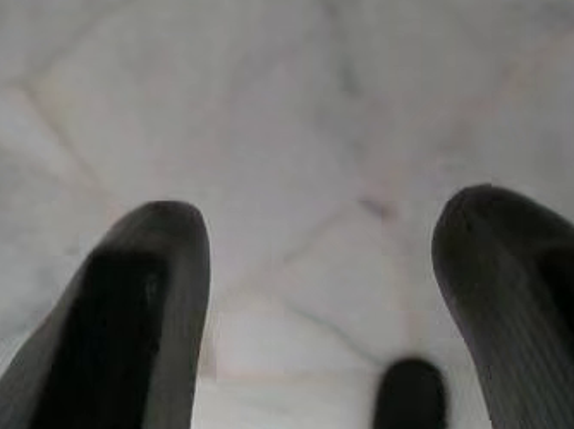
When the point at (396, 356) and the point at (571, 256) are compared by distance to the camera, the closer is the point at (571, 256).
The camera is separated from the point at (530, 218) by 8 cm.
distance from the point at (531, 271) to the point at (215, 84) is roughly 68 cm
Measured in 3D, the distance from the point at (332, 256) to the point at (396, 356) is 11 cm.
